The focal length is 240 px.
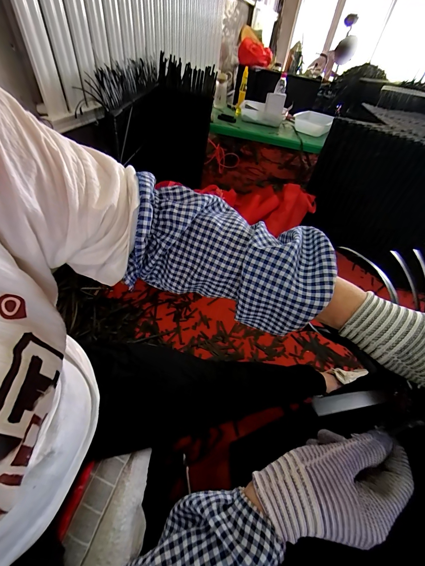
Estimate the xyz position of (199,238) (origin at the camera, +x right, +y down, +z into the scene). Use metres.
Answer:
(-0.014, -0.048, 0.258)

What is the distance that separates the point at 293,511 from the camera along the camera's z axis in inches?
7.62

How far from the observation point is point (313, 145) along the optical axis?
1.22m

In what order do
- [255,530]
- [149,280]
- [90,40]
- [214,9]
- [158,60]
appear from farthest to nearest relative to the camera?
[214,9] → [158,60] → [90,40] → [149,280] → [255,530]

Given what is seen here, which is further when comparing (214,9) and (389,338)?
(214,9)

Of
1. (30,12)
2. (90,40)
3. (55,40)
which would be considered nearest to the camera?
(30,12)

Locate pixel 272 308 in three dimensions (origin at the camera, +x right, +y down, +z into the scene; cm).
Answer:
(6.1, 2.6, 24.2)

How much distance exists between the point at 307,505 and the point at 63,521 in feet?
1.22

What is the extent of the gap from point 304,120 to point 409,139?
0.53 meters

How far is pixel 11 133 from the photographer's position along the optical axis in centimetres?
16.6

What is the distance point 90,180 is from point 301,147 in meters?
1.32

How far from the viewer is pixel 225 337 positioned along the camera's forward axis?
3.108 ft

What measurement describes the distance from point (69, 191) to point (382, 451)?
13.80 inches

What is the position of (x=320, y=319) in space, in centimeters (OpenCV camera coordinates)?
(11.1, 3.7, 24.6)

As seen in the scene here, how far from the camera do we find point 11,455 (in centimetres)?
18.9

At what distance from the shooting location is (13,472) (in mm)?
193

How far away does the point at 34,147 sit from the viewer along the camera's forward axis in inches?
6.95

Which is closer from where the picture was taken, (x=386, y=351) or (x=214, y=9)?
(x=386, y=351)

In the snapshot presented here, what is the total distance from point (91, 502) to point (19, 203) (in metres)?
0.45

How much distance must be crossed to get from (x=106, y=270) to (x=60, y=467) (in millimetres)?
239

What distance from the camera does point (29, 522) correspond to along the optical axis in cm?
25.9

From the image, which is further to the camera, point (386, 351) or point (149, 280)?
point (149, 280)

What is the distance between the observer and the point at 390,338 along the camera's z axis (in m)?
0.20
